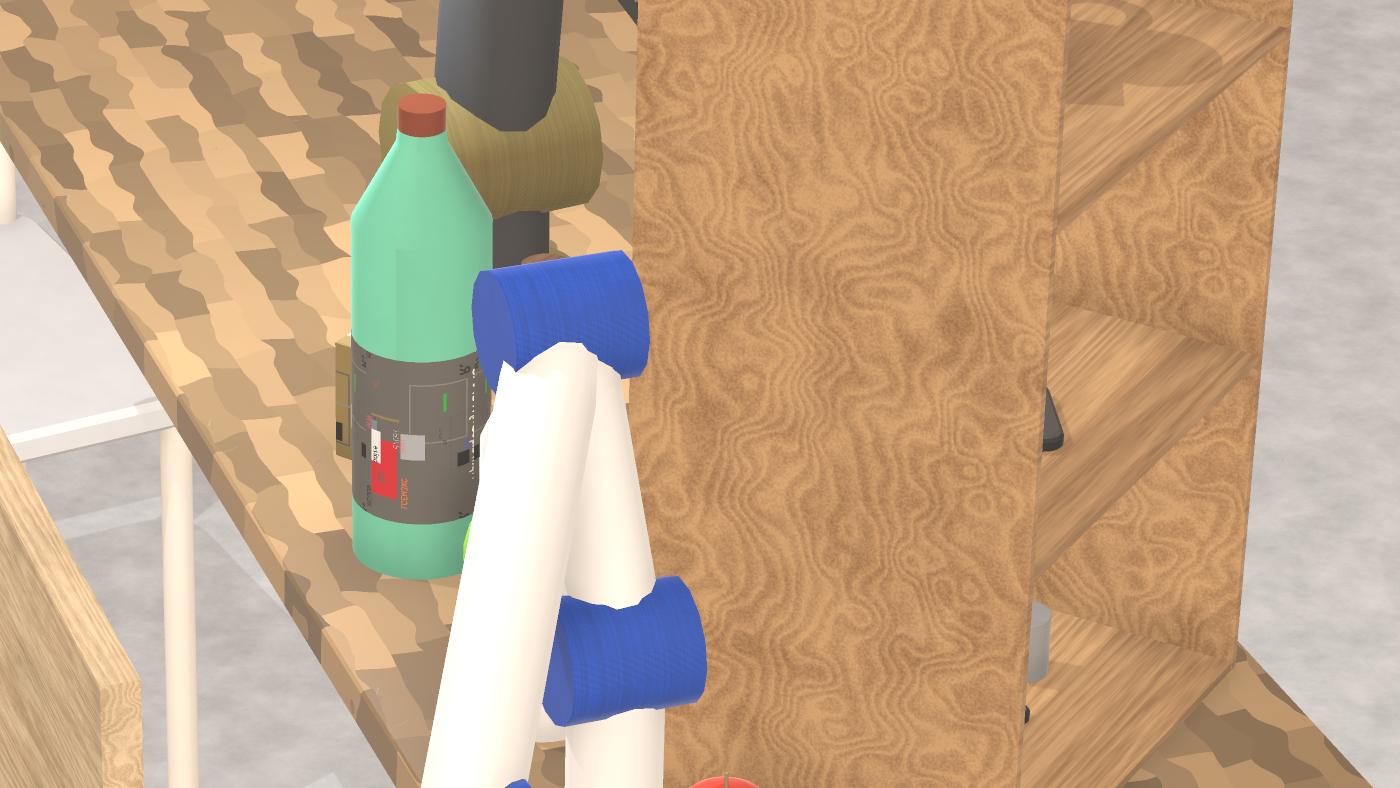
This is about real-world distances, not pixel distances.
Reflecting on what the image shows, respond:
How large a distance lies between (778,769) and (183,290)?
0.81m

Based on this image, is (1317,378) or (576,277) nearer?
(576,277)

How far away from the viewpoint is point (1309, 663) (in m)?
5.01

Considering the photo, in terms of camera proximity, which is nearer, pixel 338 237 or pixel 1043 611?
pixel 1043 611

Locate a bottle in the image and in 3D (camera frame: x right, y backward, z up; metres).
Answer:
(416,352), at (-0.175, -3.187, 0.026)

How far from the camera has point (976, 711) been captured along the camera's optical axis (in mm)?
2895

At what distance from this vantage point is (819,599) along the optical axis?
2.92 m

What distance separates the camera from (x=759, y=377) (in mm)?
2875

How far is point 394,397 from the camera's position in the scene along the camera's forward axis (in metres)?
3.20

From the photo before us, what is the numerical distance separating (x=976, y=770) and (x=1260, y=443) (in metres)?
2.54

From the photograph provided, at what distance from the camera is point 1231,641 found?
318.1cm

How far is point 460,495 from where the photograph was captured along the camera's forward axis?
3244 mm

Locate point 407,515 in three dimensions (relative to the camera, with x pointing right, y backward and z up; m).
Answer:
(-0.184, -3.241, -0.076)

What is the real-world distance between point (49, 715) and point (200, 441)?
89.9 cm

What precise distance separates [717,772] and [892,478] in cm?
24.8

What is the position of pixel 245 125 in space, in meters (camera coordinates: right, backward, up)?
(-0.341, -3.860, 0.201)

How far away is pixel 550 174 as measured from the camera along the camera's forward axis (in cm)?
348.6

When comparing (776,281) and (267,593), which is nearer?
(776,281)
